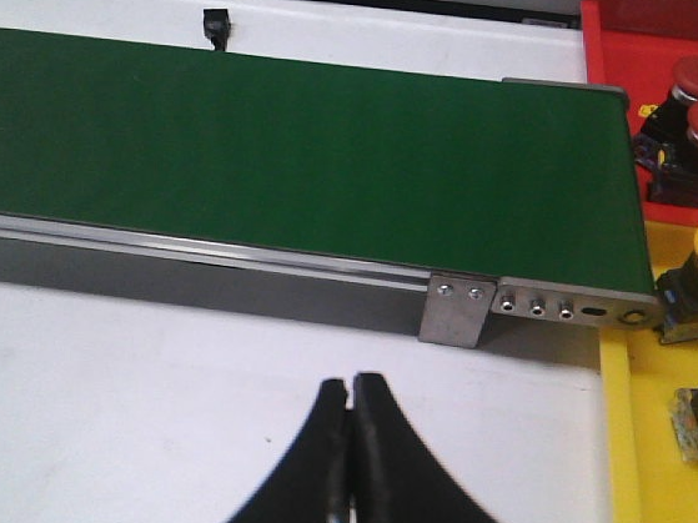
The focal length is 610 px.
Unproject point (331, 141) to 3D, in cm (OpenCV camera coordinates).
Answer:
(-1.0, -6.9, 35.4)

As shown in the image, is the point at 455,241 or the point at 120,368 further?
the point at 120,368

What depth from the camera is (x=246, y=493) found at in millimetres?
312

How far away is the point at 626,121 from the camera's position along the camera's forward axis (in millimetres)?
365

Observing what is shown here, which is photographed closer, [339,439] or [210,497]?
[339,439]

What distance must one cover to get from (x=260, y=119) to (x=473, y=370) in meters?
0.19

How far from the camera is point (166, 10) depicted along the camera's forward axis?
0.54 metres

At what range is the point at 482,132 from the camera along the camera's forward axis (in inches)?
14.11

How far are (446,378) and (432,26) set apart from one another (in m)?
0.33

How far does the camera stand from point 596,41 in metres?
0.47

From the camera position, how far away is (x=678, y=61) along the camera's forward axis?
38.3 cm

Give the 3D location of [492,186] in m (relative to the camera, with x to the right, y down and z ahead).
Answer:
(0.079, -0.041, 0.334)

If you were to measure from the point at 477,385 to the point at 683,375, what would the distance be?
4.55 inches

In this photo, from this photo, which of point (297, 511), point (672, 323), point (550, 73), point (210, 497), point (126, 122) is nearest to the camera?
point (297, 511)

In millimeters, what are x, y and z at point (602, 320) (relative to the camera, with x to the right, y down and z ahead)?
(126, 29, 305)

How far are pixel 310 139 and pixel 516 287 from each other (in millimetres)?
146

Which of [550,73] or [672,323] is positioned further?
[550,73]

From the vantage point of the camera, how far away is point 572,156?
0.35 m

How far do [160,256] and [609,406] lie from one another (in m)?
0.24

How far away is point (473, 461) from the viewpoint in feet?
1.05

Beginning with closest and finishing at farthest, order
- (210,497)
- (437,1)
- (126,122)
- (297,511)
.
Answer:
(297,511) < (210,497) < (126,122) < (437,1)

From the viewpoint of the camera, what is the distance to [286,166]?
342 millimetres

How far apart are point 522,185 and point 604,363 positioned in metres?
0.10
